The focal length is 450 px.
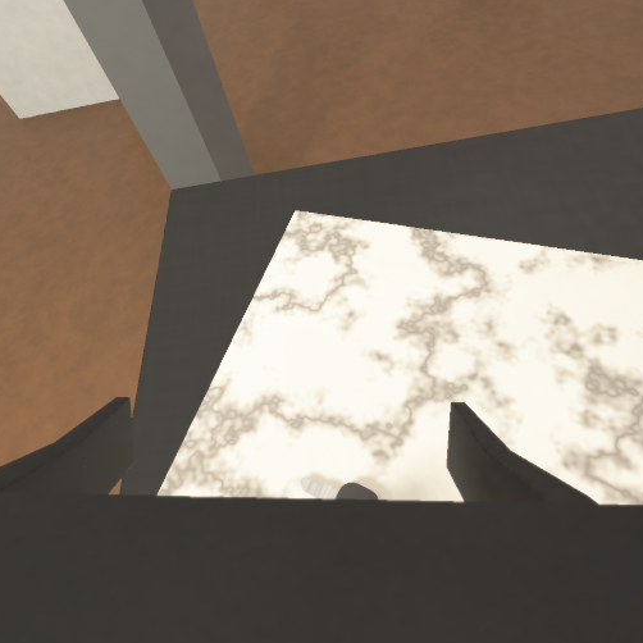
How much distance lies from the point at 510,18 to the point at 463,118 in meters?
0.710

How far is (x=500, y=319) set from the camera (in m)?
0.262

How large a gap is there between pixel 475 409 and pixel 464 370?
22 millimetres

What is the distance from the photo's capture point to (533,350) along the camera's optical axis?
249 millimetres

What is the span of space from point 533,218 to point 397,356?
134mm

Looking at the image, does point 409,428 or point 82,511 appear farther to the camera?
point 409,428

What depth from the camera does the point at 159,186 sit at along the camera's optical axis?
176.4 cm

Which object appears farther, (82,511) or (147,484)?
(147,484)

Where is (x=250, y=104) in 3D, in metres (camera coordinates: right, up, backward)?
(-0.312, 0.956, -1.955)

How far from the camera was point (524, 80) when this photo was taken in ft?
5.734

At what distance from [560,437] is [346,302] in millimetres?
137

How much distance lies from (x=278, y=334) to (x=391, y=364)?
0.072 metres

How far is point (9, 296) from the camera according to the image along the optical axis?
158.0cm

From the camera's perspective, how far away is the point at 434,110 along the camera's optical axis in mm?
1737

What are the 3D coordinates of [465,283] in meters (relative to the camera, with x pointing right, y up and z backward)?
(0.089, 0.023, -0.278)

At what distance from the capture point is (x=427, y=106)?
69.16 inches

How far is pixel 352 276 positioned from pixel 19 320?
1609 mm

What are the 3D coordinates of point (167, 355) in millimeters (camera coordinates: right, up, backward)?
(-98, -22, -285)

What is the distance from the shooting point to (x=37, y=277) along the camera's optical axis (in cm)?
160.8

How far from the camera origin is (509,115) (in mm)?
1657
